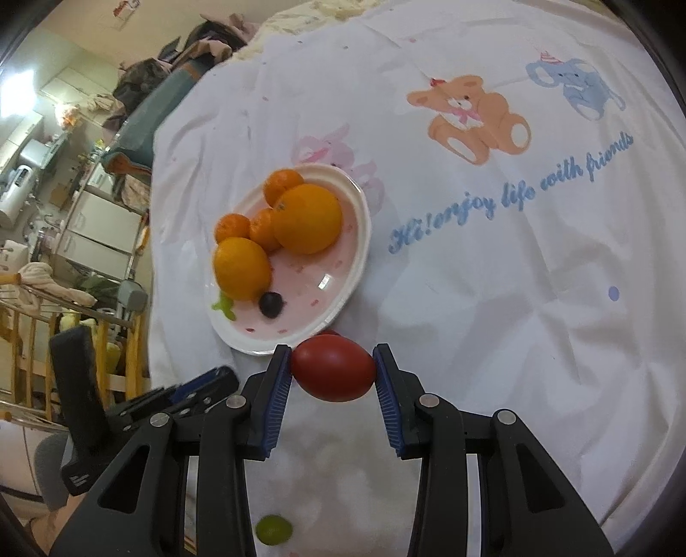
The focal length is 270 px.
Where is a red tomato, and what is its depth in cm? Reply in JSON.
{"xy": [333, 374], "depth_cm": 10.2}
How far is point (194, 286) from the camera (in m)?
0.305
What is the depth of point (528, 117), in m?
0.155
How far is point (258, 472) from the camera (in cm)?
19.0
